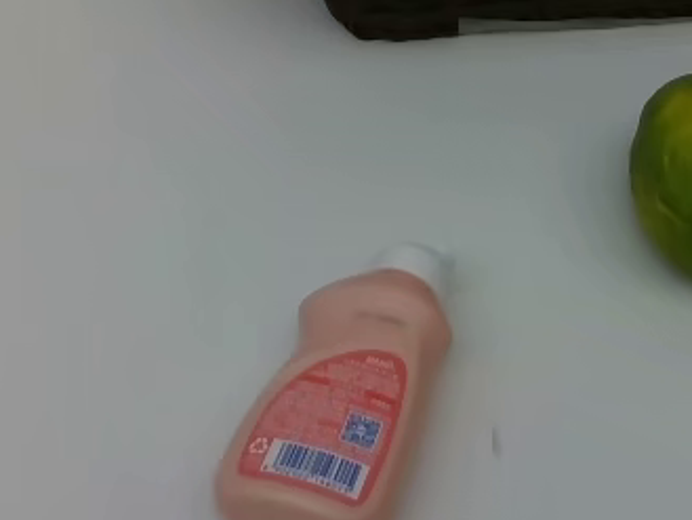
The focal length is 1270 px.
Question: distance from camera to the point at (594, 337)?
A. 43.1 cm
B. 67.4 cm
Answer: A

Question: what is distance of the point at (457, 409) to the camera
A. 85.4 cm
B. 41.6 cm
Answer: B

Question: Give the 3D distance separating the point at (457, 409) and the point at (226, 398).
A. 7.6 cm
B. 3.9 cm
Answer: A

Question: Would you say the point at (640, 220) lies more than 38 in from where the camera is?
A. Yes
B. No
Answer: B

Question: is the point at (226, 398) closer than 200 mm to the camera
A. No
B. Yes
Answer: A

